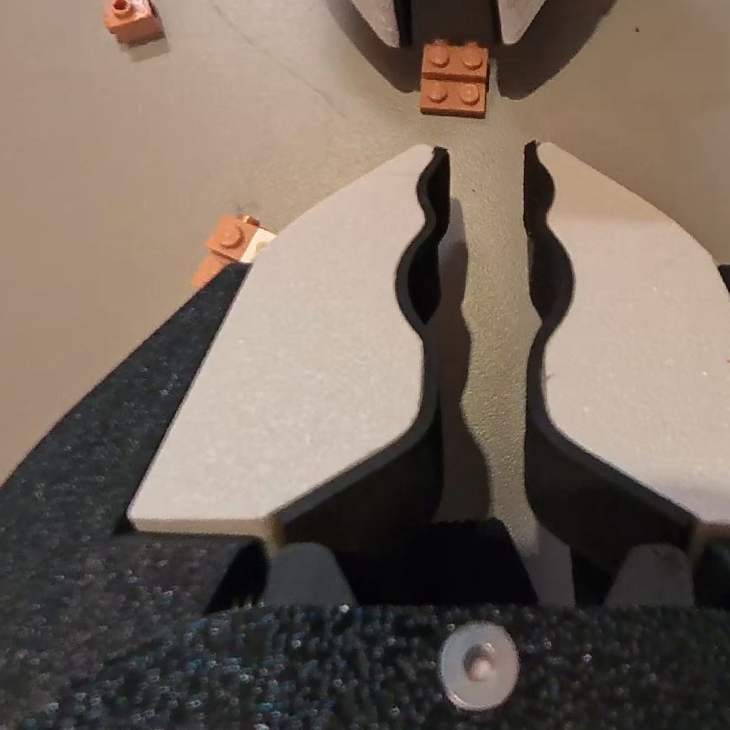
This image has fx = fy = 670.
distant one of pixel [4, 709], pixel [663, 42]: pixel [663, 42]
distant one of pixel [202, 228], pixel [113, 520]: pixel [202, 228]
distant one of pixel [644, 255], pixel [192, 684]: pixel [644, 255]
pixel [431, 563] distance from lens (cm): 15
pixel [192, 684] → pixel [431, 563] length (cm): 10
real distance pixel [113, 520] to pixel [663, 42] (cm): 16
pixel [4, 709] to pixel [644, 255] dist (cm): 8
